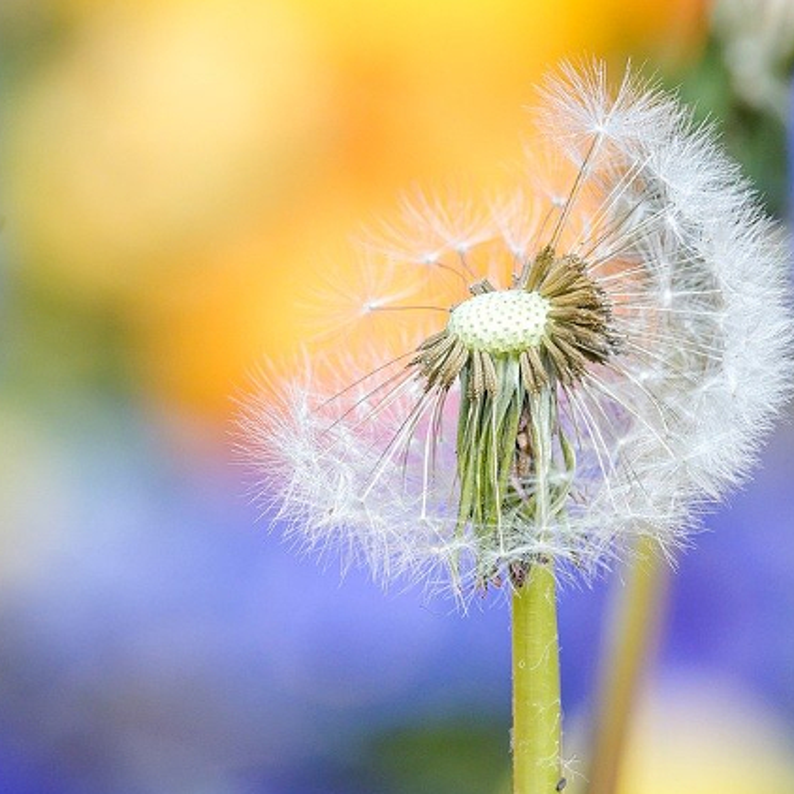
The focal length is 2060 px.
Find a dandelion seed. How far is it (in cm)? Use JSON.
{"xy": [542, 360], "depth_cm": 14.3}
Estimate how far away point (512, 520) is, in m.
0.143
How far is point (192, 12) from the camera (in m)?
0.188
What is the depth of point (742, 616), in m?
0.187
